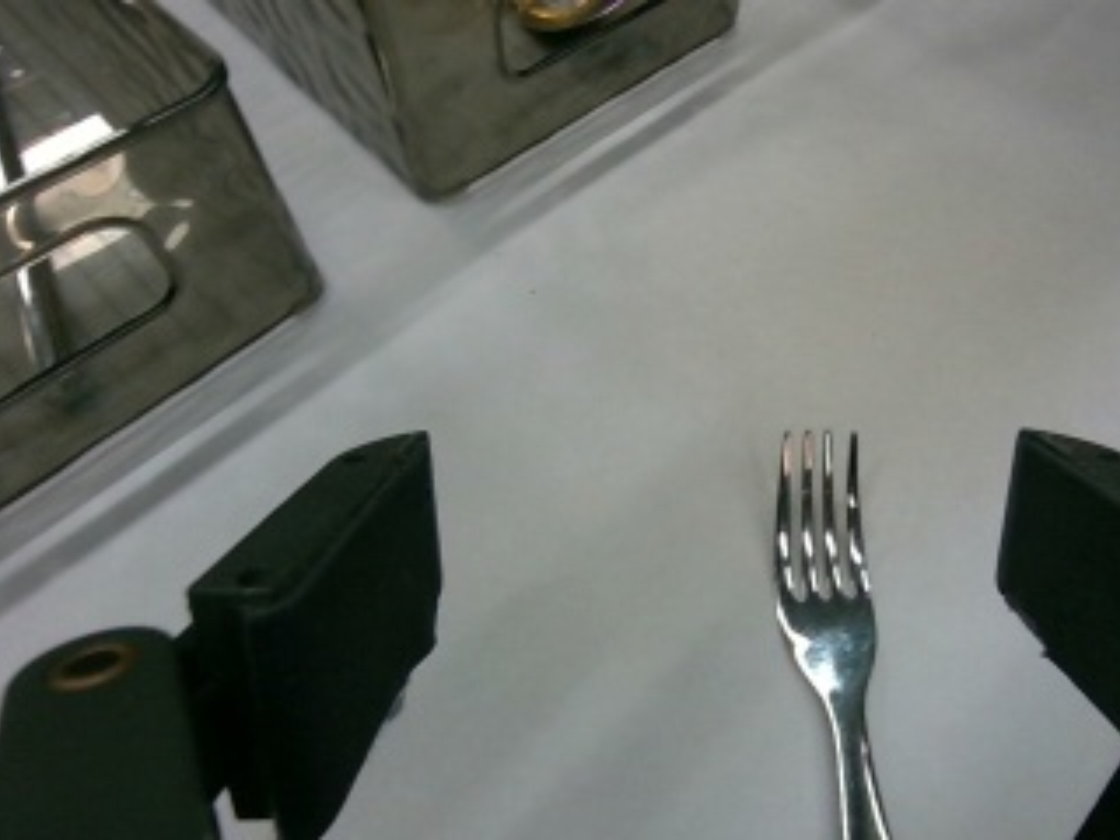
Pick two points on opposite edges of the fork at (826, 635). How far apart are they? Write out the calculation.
Real size ≈ 2.3 cm
Opposite edges: (787, 640), (878, 630)
Apparent size = √((878 - 787)² + (640 - 630)²) = 92 px
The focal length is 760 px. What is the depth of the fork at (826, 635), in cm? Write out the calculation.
Depth = focal length · real size / apparent size = 760 · 2.3 / 92 = 19.0 cm
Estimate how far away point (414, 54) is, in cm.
20.1
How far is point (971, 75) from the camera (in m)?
0.296
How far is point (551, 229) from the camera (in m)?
0.247
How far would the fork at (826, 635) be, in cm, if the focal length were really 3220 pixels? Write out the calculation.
Depth = focal length · real size / apparent size = 3220 · 2.3 / 92 = 80.5 cm
